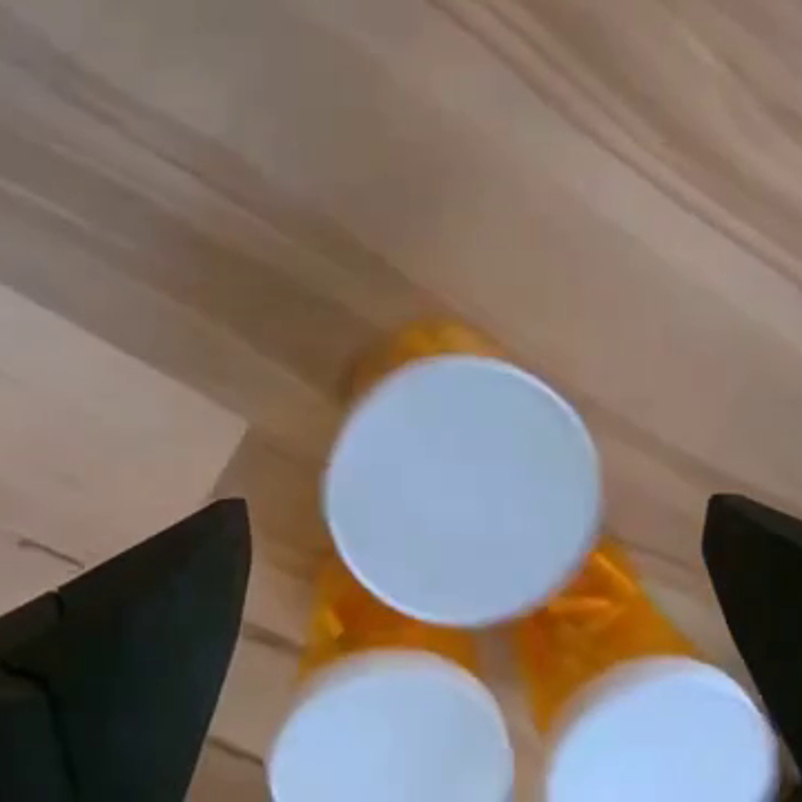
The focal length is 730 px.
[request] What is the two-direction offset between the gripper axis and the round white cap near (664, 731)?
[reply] Right: 3.5 cm and down: 5.0 cm.
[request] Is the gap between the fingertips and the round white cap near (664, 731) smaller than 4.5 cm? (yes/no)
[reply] No.
